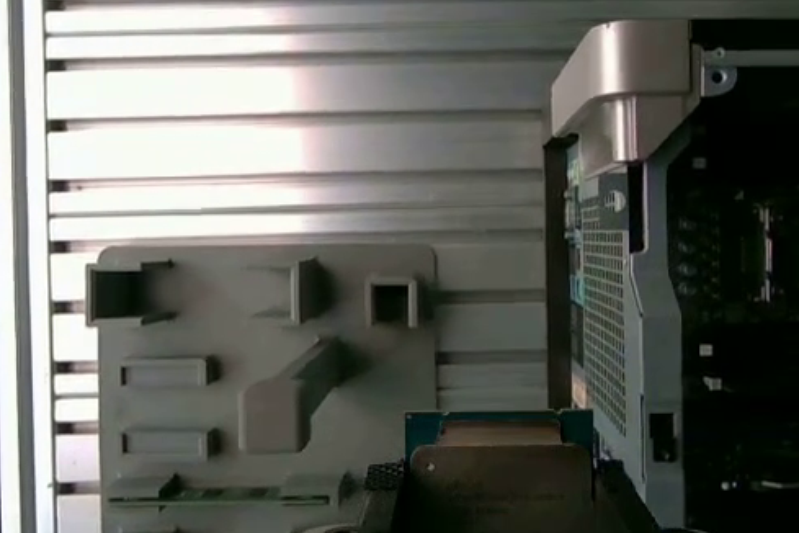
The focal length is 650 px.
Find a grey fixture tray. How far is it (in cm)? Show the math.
Location: (203, 329)
Edge pixels: (98, 410), (436, 392)
Size in pixels = sqrt((436 - 98)**2 + (410 - 392)**2) = 338 px
Real size ~ 21.9 cm
Distance = focal length * real size / size in pixels = 650 * 21.9 / 338 = 42.1 cm
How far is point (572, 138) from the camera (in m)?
0.374
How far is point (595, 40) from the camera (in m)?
0.267
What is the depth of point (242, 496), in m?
0.407
